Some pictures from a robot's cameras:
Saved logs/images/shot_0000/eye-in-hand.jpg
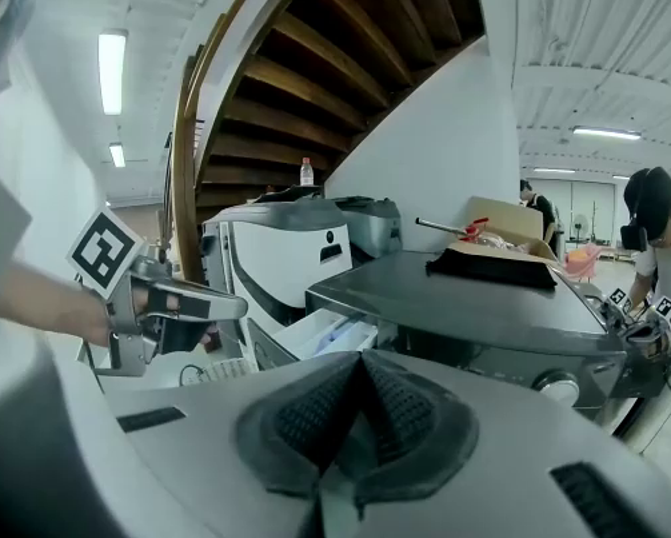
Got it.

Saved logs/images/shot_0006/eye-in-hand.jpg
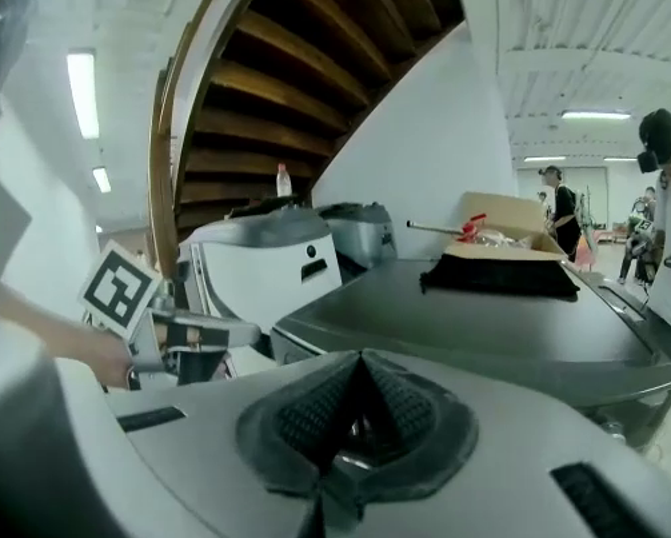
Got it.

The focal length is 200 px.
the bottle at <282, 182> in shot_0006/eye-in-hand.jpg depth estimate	86.2 centimetres
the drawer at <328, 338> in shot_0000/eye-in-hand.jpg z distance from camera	37.5 centimetres
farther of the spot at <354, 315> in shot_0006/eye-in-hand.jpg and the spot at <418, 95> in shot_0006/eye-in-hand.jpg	the spot at <418, 95> in shot_0006/eye-in-hand.jpg
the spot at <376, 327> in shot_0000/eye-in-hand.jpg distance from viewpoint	35.6 centimetres
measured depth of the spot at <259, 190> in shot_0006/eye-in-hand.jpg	168.4 centimetres
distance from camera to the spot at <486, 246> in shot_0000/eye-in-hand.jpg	74.8 centimetres
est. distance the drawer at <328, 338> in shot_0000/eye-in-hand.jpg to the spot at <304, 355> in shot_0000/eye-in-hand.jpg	5.5 centimetres
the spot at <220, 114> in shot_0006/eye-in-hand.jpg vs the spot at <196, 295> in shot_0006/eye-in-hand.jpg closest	the spot at <196, 295> in shot_0006/eye-in-hand.jpg
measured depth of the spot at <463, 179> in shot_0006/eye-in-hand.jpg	122.5 centimetres
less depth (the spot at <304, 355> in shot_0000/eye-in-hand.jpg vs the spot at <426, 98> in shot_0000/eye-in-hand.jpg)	the spot at <304, 355> in shot_0000/eye-in-hand.jpg
